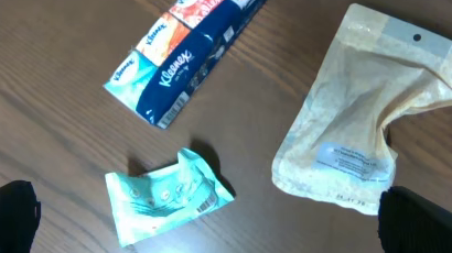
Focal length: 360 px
Q1. Is the strip of image to the left of the beige pouch wider than the strip to its right?
A1. Yes

Q2. A person faces the camera. To push the beige pouch toward the blue tissue pack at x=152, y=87, which way should they slide it, their right or left?
A2. Right

Q3. Ranking the objects by how close they appear to the image's bottom edge, closest first, does the teal packet at x=159, y=198 rank above the blue tissue pack?
A3. Yes

Q4. A person stands in front of the camera, facing it. Which of their hands, right or left, is nearer to the blue tissue pack?
A4. Right

